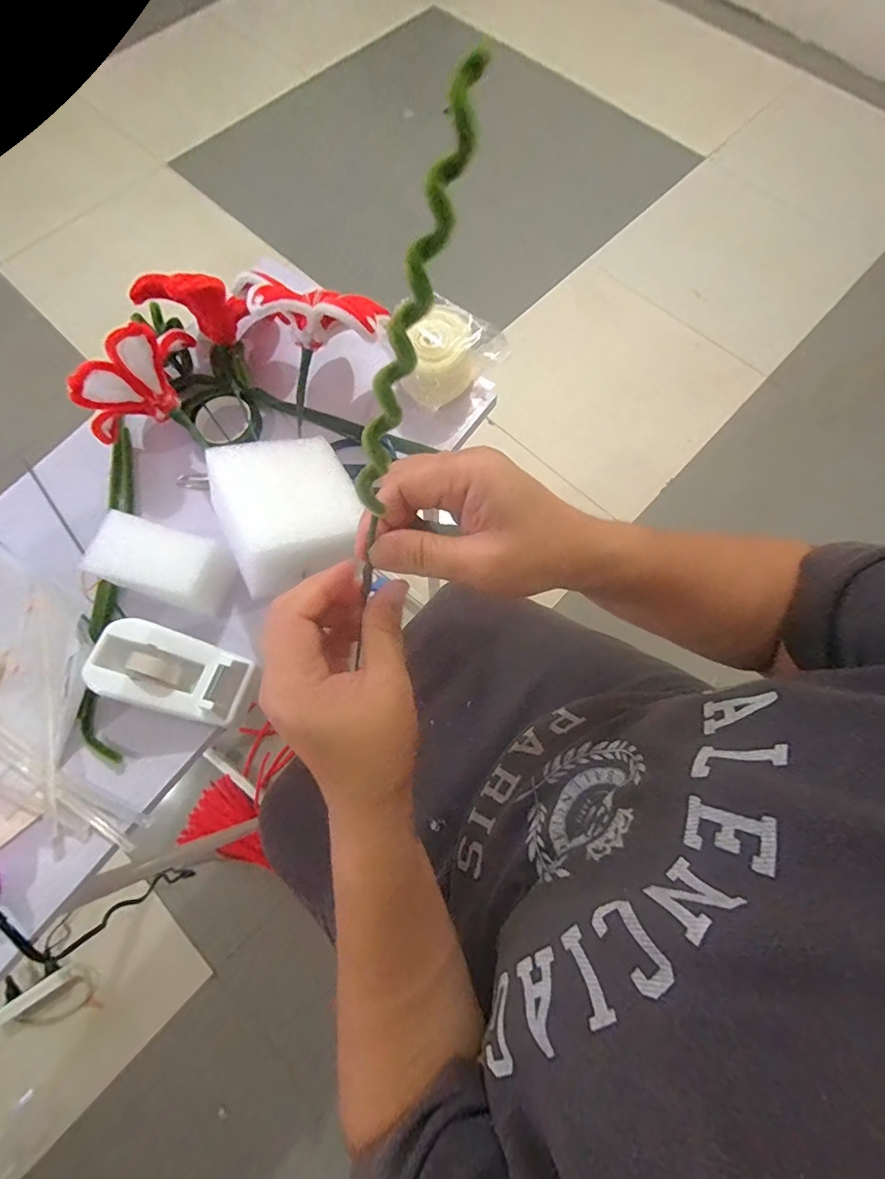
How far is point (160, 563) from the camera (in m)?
0.34
